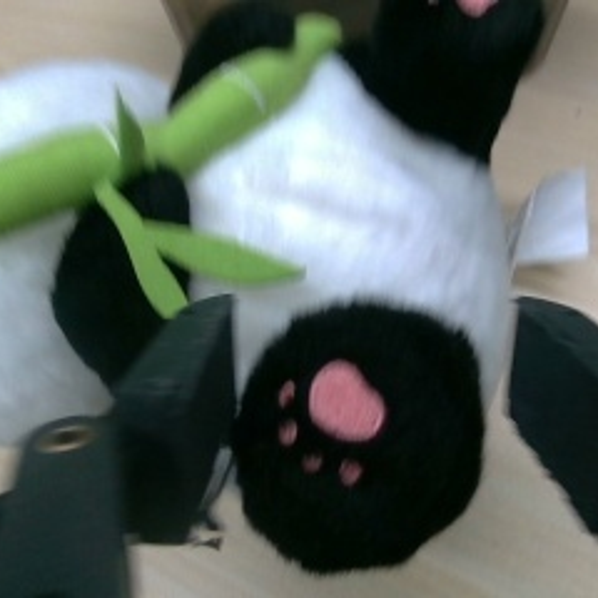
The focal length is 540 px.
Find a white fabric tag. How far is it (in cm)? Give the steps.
Position in the image: (549, 220)
Edges: (518, 218), (585, 215)
Size in pixels = sqrt((585 - 518)**2 + (218 - 215)**2) = 67 px
Actual size ~ 2.8 cm
Depth = focal length * actual size / size in pixels = 540 * 2.8 / 67 = 22.6 cm
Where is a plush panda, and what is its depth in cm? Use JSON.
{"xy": [350, 213], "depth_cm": 13.2}
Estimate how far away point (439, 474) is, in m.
0.11
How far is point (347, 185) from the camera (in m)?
0.13
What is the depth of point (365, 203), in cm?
13.3
